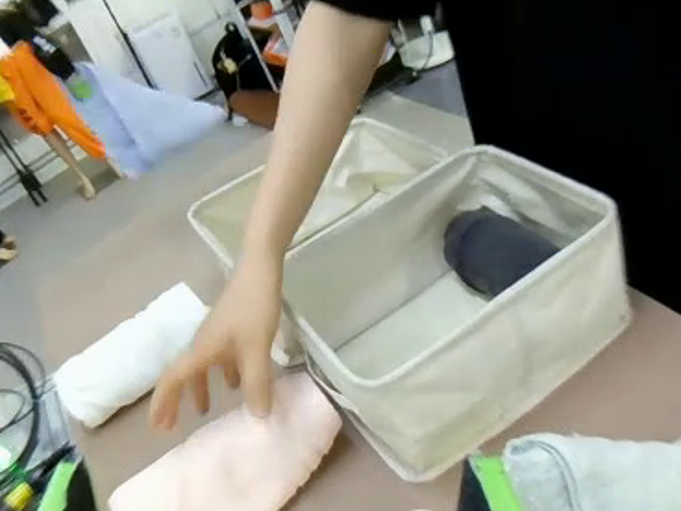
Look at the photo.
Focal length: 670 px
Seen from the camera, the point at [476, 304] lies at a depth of 28.4in.
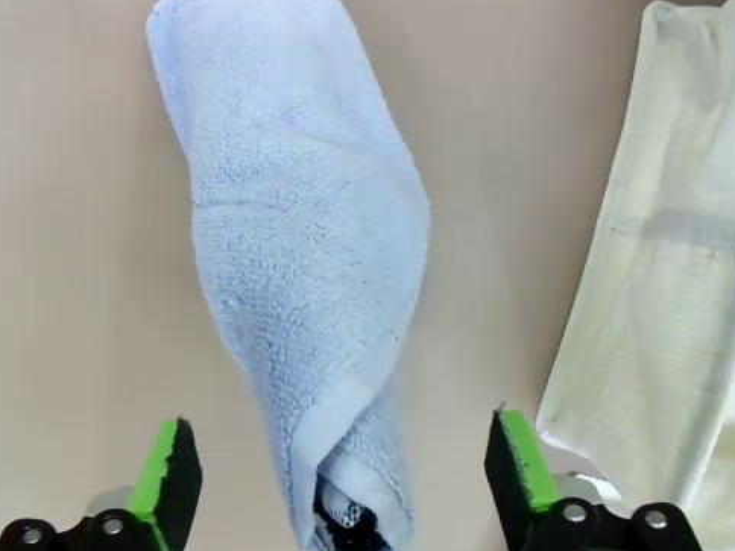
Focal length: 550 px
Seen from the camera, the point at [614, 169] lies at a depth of 11.2in.
